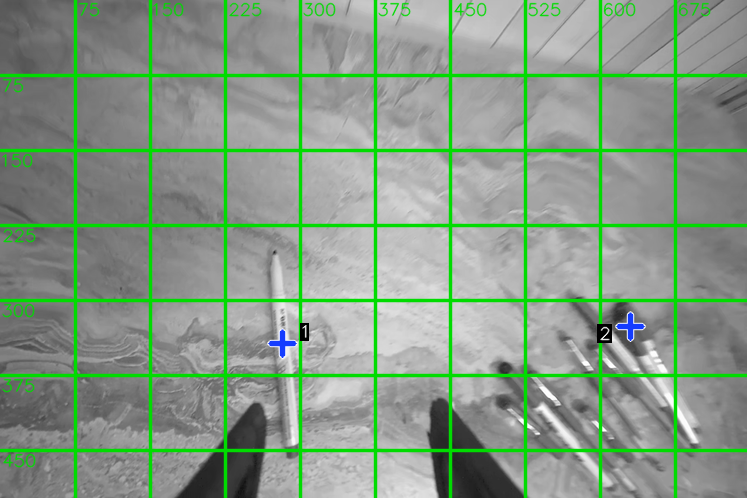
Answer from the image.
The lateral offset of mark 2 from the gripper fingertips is 30.5cm to the right.
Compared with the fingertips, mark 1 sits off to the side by 4.3cm to the left.
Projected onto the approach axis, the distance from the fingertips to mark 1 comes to 8.9cm.
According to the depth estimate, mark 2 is 30.0cm from the camera.
